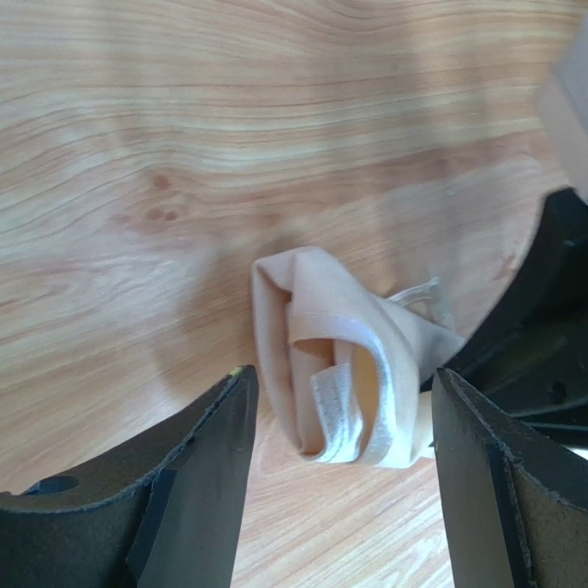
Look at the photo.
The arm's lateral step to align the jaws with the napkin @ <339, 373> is 0.2 cm left.
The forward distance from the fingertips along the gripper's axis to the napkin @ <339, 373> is 2.2 cm.
